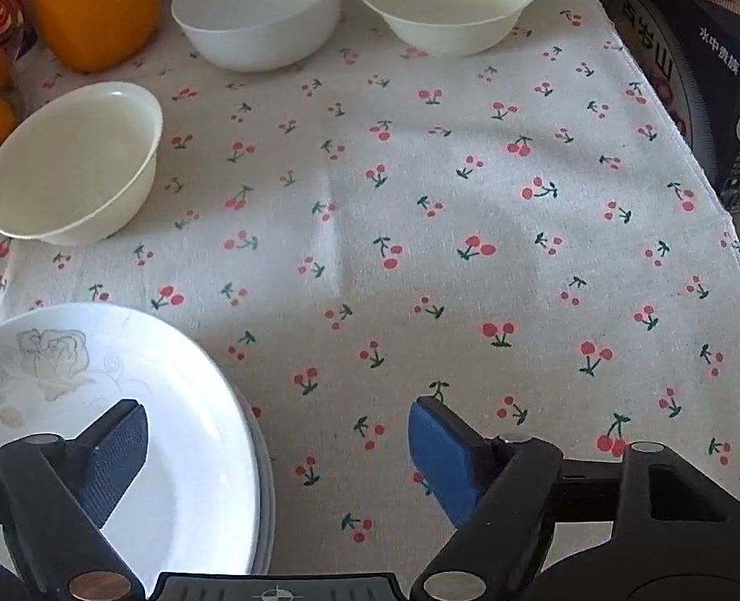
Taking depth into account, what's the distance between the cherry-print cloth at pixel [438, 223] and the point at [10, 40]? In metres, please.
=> 0.369
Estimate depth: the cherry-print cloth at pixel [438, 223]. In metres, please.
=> 0.291
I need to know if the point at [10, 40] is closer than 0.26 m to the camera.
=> no
